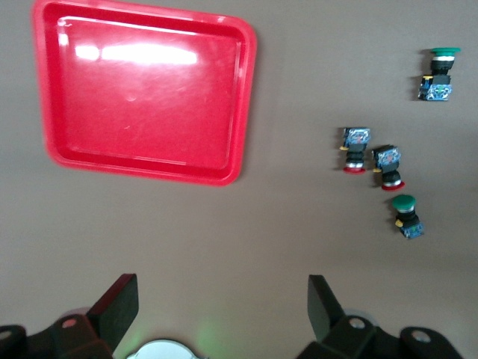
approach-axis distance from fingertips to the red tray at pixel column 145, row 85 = 332mm
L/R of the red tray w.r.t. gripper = left
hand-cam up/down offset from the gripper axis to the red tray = up by 195mm
